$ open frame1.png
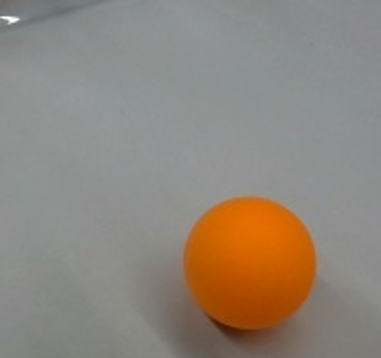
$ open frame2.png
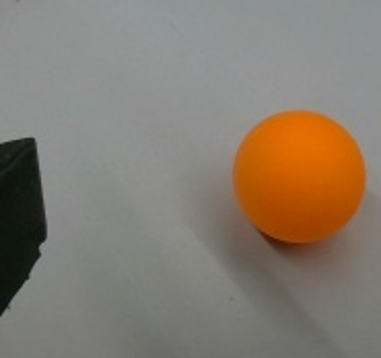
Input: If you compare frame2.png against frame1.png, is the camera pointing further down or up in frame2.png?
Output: down
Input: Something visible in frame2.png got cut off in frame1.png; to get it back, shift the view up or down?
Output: down
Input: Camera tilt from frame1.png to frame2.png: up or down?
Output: down
